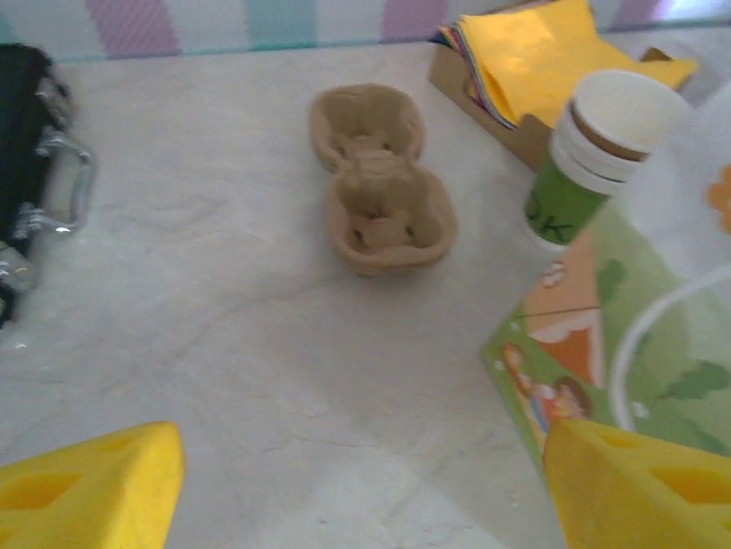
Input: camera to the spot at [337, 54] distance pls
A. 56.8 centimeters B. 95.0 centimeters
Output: A
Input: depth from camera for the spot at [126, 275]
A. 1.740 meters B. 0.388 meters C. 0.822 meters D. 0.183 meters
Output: B
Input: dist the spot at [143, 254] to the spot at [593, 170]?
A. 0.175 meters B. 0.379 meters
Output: B
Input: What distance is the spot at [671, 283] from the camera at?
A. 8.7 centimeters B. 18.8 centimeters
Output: B
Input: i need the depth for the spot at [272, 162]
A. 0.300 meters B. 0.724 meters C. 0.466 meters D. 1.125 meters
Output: C
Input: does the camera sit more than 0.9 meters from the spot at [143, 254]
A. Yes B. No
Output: B
